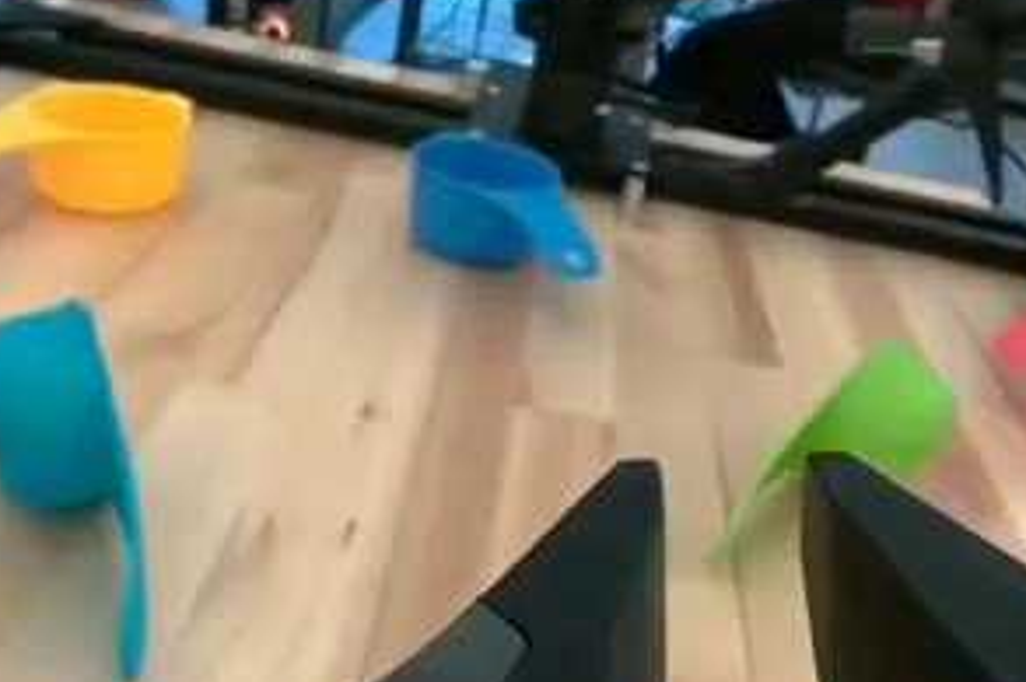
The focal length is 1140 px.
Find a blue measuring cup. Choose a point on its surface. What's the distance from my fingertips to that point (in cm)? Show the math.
Where the fingertips would meet: pixel (732, 507), depth ≈ 11.0 cm
Blue measuring cup: pixel (495, 215), depth ≈ 59.2 cm
Ahead = object depth − fingertip depth = 59.2 − 11.0 = 48.2 cm
Right of the fingertips ≈ -7.9 cm
Down from the fingertips ≈ -6.8 cm
Straight-line distance = √(ahead² + right² + down²) = √(48.2² + (-7.9)² + (-6.8)²) = 49.3 cm
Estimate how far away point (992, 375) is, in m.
0.64
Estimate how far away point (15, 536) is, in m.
0.35
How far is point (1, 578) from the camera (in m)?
0.34
